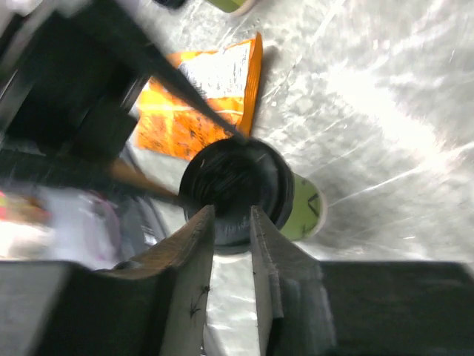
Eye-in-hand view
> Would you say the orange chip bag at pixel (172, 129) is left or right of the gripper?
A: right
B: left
B
